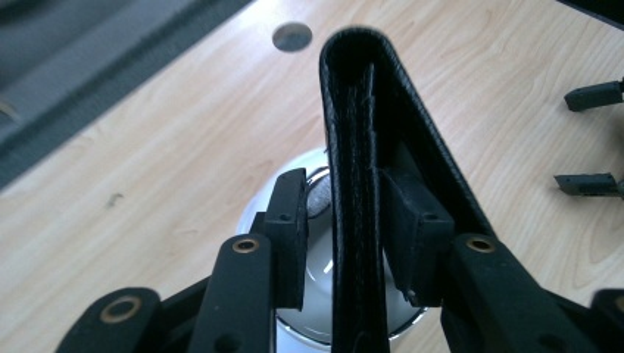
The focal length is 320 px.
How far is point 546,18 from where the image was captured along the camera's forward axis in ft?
1.229

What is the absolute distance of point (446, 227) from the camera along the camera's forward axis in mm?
73

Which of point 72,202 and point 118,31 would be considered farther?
point 118,31

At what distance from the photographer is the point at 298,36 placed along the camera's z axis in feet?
1.275

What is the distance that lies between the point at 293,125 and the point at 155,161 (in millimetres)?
150

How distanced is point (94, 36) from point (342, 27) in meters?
1.227

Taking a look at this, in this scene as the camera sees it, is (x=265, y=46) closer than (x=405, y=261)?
No

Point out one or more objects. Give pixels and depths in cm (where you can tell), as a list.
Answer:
- dark round inset (292, 37): 38.8 cm
- black folded wallet (356, 133)
- round white holder (259, 199): 29.7 cm

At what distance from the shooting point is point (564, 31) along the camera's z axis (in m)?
0.365

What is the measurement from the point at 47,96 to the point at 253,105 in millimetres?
1165

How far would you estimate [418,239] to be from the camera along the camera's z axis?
0.075 meters

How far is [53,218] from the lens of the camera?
0.316 meters

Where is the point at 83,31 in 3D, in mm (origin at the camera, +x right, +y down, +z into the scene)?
(-873, -553, 1206)

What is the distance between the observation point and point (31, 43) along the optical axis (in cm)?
119.9

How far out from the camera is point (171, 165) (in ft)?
1.088

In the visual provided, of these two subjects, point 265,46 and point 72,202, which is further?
point 265,46

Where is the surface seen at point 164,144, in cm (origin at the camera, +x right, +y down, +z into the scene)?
(-15.9, -3.4, 34.1)

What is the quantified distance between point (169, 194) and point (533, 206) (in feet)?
1.137
